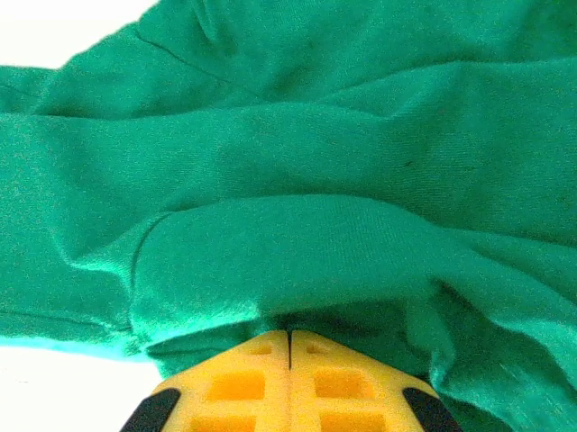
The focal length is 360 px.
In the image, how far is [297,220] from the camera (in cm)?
8.9

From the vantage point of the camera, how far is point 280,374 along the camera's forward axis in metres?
0.068

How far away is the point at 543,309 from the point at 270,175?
0.074 m

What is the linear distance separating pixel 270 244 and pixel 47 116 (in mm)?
131

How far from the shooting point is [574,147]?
90 millimetres

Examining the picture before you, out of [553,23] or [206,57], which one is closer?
[553,23]

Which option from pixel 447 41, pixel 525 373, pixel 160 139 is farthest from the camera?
pixel 160 139

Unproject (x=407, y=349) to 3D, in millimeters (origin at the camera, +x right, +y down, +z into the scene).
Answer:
(33, 36, 95)

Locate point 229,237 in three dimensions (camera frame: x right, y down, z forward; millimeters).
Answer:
(-14, 5, 94)

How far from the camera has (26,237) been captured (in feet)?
0.442

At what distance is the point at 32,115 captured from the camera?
0.156 m

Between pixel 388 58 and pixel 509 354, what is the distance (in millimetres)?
91

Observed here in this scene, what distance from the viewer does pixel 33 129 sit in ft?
0.492

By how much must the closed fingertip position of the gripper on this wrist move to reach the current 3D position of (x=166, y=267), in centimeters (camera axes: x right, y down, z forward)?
(-3.4, -2.1, 0.5)

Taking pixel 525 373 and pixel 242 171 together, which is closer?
pixel 525 373

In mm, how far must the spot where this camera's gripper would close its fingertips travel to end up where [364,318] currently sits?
22

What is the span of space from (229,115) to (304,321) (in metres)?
0.069

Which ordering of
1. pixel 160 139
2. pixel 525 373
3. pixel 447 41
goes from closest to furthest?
1. pixel 525 373
2. pixel 447 41
3. pixel 160 139

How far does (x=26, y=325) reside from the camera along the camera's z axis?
0.409ft

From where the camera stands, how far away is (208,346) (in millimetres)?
107

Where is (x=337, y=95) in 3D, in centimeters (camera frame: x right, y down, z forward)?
(1.7, -3.8, 11.0)

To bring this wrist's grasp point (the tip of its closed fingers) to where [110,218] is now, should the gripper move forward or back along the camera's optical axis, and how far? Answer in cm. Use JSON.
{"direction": "forward", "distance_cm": 3.3}

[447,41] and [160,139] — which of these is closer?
[447,41]

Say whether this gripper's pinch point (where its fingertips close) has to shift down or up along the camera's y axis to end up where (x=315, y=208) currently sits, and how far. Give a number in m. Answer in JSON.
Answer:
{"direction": "up", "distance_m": 0.037}

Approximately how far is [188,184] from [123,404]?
168 mm

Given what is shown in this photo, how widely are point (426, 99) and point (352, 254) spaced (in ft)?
0.160

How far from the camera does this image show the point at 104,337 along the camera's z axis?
0.119m
